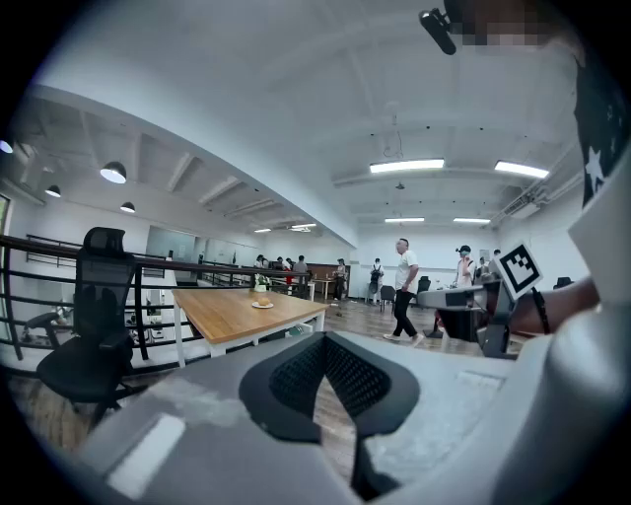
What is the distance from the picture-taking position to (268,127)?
5.886 ft

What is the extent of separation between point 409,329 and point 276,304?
7.113 feet

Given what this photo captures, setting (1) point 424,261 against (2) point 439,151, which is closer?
(2) point 439,151

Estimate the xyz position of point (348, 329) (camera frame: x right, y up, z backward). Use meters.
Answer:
(0.567, -1.412, -2.556)

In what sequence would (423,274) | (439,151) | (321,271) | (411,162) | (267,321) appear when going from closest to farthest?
(267,321)
(411,162)
(439,151)
(423,274)
(321,271)

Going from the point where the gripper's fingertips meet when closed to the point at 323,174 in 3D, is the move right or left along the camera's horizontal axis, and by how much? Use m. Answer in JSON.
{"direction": "right", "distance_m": 0.136}

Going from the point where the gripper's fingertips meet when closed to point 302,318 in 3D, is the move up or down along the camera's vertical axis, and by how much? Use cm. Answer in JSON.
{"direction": "down", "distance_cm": 38.5}

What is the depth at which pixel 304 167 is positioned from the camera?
2.686 metres

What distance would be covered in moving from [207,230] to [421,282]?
909.4cm

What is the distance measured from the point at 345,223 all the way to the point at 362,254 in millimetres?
1736

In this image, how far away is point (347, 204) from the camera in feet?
15.676

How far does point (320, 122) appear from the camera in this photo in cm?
212.4

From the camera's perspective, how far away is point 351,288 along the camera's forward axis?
579.5 centimetres

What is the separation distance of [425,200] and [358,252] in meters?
3.080

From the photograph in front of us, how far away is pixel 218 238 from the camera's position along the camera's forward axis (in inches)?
243.71

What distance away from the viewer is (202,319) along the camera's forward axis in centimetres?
58.9

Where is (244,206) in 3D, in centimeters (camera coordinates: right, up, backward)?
(-310.8, 200.2, -570.7)

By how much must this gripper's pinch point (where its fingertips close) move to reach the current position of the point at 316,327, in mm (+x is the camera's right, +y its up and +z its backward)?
(-17, -613, -1147)

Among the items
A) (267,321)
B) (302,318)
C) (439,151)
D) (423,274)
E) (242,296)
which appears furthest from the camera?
(423,274)

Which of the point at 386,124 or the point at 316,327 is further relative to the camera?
the point at 386,124

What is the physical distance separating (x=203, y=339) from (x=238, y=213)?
638.1cm

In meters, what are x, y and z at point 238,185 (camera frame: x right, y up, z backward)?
(-2.667, 2.284, -4.356)

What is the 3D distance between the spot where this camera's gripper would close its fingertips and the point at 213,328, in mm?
679

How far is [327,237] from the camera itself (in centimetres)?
640.0

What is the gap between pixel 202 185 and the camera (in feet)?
14.242

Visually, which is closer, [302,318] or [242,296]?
[302,318]

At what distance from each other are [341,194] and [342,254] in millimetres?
2560
